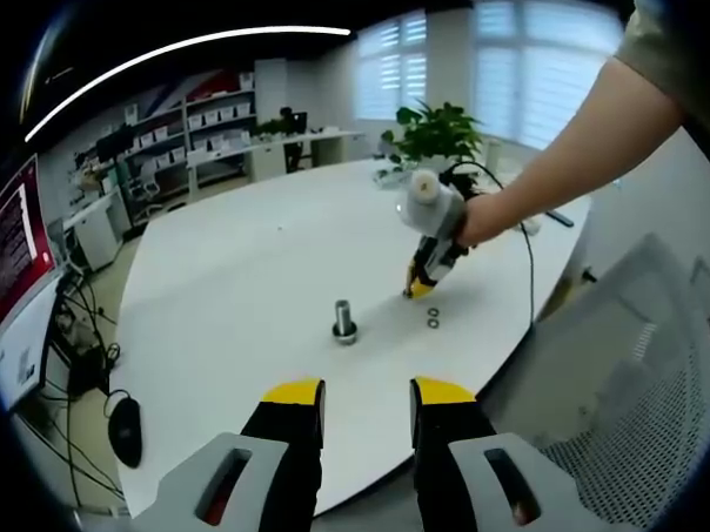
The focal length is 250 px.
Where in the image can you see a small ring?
(433, 322)

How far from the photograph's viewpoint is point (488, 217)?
0.28 meters

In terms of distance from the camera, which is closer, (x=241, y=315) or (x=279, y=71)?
(x=241, y=315)

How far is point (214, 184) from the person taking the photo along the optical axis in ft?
12.71

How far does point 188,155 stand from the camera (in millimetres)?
2141

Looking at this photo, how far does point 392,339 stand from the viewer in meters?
0.35

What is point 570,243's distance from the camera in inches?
22.82

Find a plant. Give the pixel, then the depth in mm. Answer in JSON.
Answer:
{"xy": [440, 130], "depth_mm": 824}

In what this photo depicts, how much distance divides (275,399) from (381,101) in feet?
13.27

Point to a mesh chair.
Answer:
[648,371]

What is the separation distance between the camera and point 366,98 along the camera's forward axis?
3398 millimetres

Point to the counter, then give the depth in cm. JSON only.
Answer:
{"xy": [254, 254], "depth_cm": 55.6}

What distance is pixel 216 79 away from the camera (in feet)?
11.13

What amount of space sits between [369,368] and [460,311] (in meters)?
0.18

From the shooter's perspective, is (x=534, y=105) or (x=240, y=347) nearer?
(x=240, y=347)

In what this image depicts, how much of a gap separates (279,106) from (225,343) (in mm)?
5414

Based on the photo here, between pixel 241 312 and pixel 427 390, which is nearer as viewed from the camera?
pixel 427 390

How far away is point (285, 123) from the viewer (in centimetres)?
296.0

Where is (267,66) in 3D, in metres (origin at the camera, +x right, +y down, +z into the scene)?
(-1.882, -4.185, 3.735)

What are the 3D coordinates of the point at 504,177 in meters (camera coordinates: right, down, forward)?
(0.837, -0.501, 1.157)

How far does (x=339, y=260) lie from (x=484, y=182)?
911 mm

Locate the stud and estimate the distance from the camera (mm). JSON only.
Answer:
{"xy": [345, 322], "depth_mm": 330}
